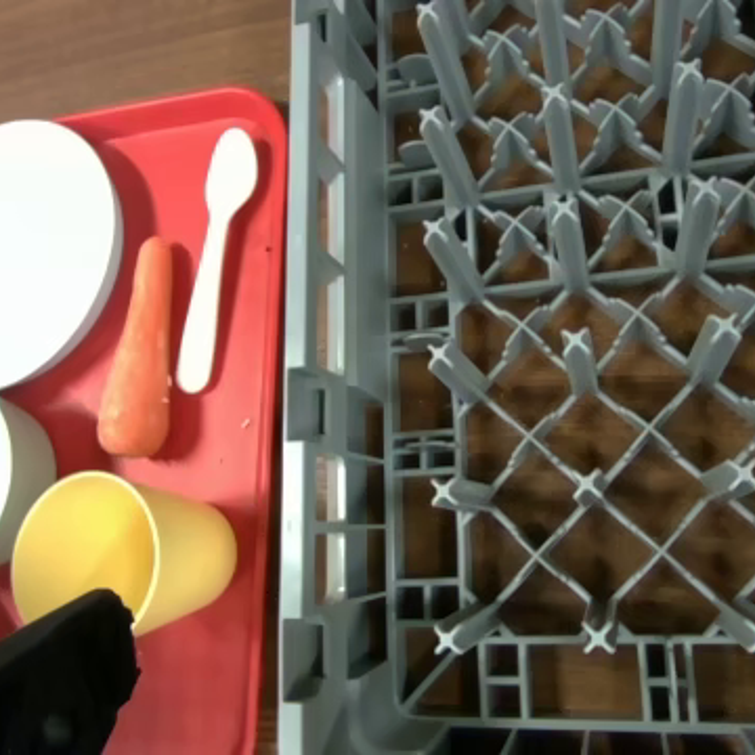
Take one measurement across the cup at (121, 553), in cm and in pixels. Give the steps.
Physical span ~ 9.8 cm
Edges: (17, 541), (233, 566)
Span in the image = sqrt((233 - 17)**2 + (566 - 541)**2) = 217 px
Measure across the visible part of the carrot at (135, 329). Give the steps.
Physical span ~ 11.5 cm
Edges: (133, 456), (137, 261)
Span in the image = sqrt((137 - 133)**2 + (456 - 261)**2) = 195 px
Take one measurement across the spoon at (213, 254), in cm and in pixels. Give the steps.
Physical span ~ 15.8 cm
Edges: (181, 389), (243, 132)
Span in the image = sqrt((243 - 181)**2 + (389 - 132)**2) = 264 px
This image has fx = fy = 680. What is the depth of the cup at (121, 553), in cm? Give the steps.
Depth = focal length * physical span / span in the image = 680 * 9.8 / 217 = 30.7 cm
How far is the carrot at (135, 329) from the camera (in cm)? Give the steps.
Depth = focal length * physical span / span in the image = 680 * 11.5 / 195 = 40.1 cm
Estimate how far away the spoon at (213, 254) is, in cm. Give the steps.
Depth = focal length * physical span / span in the image = 680 * 15.8 / 264 = 40.7 cm
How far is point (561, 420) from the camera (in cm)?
33.2
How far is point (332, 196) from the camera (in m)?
0.32
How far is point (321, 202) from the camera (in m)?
0.32
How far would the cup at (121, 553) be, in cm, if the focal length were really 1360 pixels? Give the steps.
Depth = focal length * physical span / span in the image = 1360 * 9.8 / 217 = 61.4 cm
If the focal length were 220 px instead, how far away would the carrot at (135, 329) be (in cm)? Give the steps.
Depth = focal length * physical span / span in the image = 220 * 11.5 / 195 = 13.0 cm
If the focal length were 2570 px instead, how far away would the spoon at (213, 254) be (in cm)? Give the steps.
Depth = focal length * physical span / span in the image = 2570 * 15.8 / 264 = 153.8 cm
